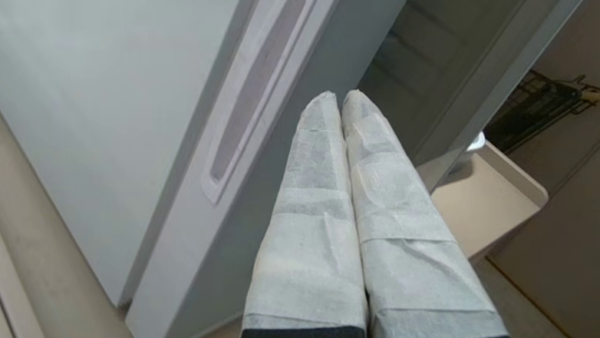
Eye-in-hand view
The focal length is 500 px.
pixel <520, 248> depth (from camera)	228.0 centimeters.
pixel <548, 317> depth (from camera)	229.3 centimeters.
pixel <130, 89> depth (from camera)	32.0 centimeters.
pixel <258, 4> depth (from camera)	23.6 centimeters.
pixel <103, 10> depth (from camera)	32.4 centimeters.
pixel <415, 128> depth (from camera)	53.9 centimeters.
